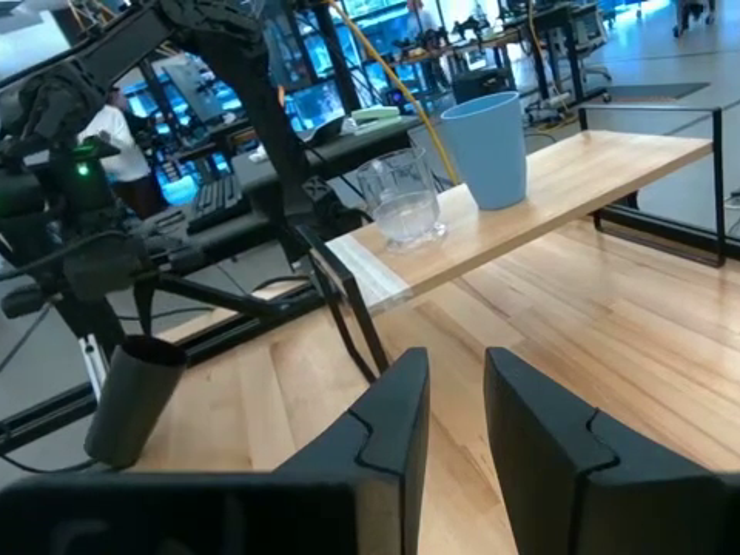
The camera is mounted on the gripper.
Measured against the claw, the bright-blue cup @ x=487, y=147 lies right.
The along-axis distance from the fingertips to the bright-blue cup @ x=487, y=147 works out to 15.9 in.
